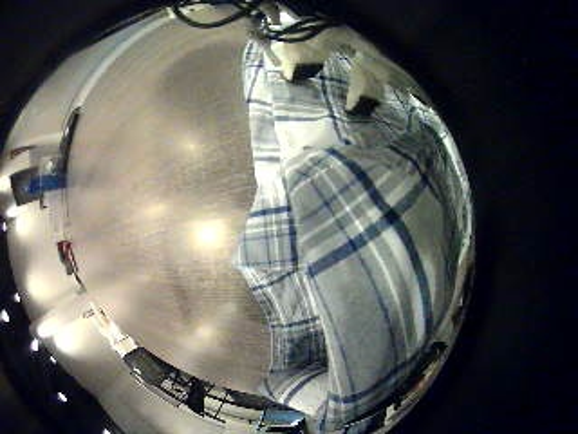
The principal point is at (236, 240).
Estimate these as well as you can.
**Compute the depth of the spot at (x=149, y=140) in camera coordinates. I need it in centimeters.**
8.5 cm

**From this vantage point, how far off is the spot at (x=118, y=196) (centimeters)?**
11.6 cm

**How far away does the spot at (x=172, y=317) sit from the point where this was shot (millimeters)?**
135 mm

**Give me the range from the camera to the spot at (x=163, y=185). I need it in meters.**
0.090 m

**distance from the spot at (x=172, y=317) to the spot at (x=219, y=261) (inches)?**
4.2 in

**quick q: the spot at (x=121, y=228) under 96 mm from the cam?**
no

